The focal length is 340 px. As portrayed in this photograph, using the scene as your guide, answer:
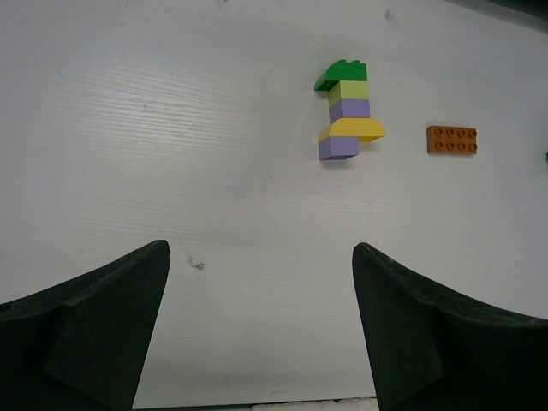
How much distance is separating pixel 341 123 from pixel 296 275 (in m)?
0.16

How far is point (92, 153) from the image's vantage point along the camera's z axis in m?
0.31

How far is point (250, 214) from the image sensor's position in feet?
1.12

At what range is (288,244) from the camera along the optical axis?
0.35 metres

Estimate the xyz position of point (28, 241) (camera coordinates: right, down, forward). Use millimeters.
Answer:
(-215, 28, 293)

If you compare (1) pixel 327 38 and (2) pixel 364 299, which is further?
(1) pixel 327 38

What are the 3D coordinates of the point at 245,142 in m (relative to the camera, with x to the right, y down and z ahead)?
(-0.026, -0.069, 0.341)

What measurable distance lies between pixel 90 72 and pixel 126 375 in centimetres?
29.7

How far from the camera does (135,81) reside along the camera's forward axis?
0.32 m

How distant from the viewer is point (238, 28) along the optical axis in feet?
1.12

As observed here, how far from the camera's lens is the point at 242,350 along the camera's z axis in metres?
0.34

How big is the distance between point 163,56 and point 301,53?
0.472ft

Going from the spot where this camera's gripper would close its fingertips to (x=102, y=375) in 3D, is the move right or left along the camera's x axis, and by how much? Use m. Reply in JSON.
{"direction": "left", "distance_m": 0.042}

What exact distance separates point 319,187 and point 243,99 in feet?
0.40

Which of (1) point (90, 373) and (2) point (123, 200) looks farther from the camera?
(2) point (123, 200)

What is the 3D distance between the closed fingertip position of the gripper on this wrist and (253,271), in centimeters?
19.6

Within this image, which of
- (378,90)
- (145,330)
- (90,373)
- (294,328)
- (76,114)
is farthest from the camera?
(378,90)

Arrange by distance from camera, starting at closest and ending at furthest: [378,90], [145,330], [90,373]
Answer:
[90,373], [145,330], [378,90]

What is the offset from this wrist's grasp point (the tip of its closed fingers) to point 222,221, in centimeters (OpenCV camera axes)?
(-4.3, -0.6, 18.4)

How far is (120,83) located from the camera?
314 millimetres

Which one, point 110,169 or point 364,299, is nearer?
point 364,299

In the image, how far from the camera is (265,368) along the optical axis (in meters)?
0.34

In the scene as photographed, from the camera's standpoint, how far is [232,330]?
0.33 metres

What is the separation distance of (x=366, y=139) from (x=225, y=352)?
0.863ft

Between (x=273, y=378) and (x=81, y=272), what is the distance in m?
0.21

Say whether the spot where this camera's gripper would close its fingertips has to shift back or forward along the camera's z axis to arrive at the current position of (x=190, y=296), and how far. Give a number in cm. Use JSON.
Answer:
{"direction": "forward", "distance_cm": 17.5}

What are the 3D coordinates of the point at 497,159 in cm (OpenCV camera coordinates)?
(28.6, -6.4, 41.6)
